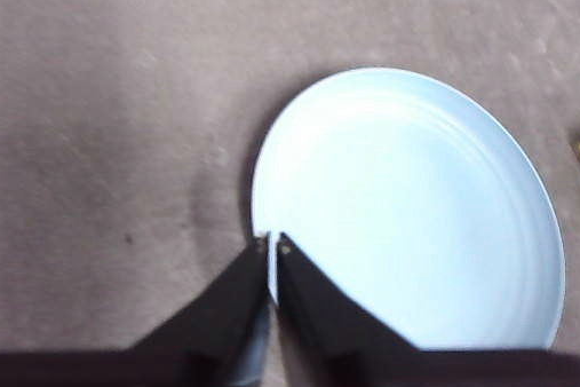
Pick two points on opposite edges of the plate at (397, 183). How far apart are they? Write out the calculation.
Actual span ~ 19.8 cm
Opposite edges: (284, 110), (561, 305)
Span in pixels = sqrt((561 - 284)**2 + (305 - 110)**2) = 339 px
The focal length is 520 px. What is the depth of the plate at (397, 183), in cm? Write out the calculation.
Distance = focal length * actual span / span in pixels = 520 * 19.8 / 339 = 30.4 cm
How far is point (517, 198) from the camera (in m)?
0.345
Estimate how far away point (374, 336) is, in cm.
8.2
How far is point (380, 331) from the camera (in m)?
0.083
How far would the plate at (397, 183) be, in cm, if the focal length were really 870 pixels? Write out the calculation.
Distance = focal length * actual span / span in pixels = 870 * 19.8 / 339 = 50.8 cm
